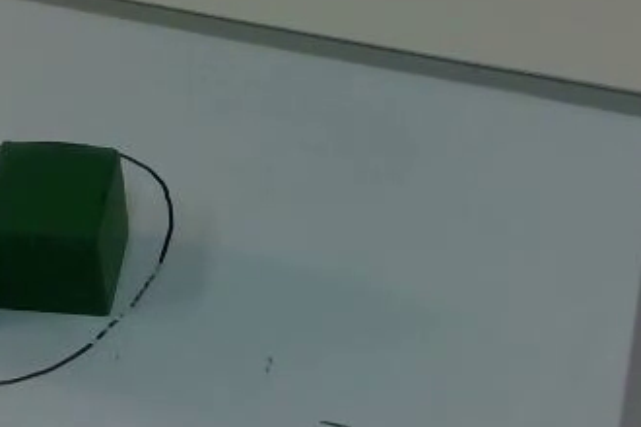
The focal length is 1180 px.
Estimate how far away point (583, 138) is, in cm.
55.4
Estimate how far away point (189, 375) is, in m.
0.465
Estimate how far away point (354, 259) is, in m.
0.505
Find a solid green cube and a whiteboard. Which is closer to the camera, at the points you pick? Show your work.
Solid green cube: at (51, 220), depth ≈ 45.5 cm
Whiteboard: at (426, 255), depth ≈ 50.7 cm
Depths: 45.5 < 50.7
Answer: solid green cube
